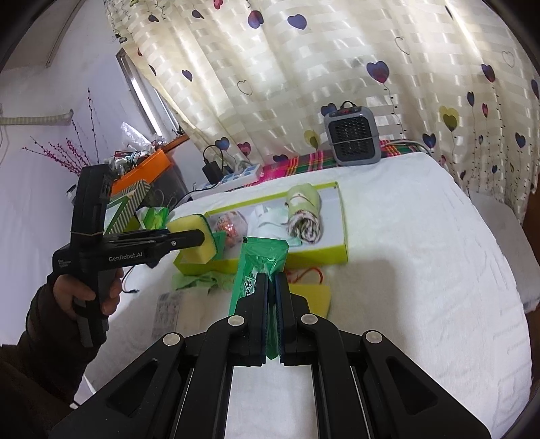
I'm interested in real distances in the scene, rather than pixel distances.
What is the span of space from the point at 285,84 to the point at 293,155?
0.225 meters

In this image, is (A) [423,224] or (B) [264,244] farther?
(A) [423,224]

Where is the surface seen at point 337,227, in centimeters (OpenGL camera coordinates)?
(10.0, -0.2, -29.2)

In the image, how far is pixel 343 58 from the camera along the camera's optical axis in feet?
1.230

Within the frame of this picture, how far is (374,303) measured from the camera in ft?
0.605

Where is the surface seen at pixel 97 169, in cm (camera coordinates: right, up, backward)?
(-16.1, 5.4, -14.0)

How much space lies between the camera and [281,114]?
20.91 inches

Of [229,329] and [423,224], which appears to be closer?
[229,329]

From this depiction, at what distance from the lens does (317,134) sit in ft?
1.789

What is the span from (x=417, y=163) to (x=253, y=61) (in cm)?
50.1

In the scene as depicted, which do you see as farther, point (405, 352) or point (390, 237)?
point (390, 237)

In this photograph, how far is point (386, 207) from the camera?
28.3 centimetres

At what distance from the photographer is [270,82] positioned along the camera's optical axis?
483 mm

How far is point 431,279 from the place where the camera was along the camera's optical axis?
0.557ft

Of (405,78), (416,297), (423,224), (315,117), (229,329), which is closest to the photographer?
(229,329)

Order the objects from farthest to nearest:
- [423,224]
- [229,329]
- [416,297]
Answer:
[423,224]
[416,297]
[229,329]

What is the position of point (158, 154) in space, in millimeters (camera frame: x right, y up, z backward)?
(-402, 261, -643)

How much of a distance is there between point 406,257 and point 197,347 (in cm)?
23.8

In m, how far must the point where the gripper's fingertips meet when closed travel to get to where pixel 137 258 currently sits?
0.120

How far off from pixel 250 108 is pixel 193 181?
408 millimetres

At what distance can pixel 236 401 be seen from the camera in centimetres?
15.1

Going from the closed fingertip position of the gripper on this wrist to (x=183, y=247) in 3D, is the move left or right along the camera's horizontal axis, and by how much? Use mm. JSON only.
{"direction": "left", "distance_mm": 92}

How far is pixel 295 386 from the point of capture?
14.9cm

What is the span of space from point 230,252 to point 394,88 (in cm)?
56.6

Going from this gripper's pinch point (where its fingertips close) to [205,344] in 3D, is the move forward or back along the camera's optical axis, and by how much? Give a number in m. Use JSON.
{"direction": "back", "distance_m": 0.071}

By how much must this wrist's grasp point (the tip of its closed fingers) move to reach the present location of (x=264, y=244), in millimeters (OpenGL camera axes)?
(-4, 24, -11)

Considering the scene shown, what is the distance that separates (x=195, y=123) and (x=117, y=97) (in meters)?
0.474
